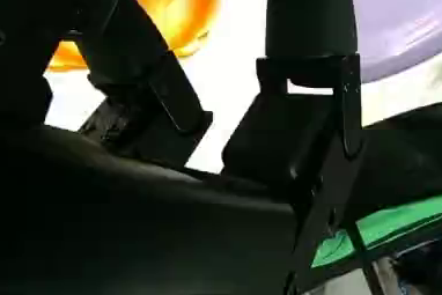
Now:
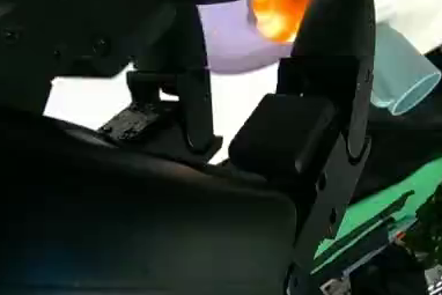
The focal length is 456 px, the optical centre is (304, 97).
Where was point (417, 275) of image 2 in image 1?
out of view
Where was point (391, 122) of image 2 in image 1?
out of view
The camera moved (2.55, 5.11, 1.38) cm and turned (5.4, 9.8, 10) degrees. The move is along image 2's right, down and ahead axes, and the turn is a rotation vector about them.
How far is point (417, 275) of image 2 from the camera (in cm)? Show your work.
Same point in image 1: out of view, so can't triangulate
Depth by eye: about 345.9 cm
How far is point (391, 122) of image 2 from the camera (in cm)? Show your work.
Same point in image 1: out of view, so can't triangulate
Depth by eye: about 110.6 cm
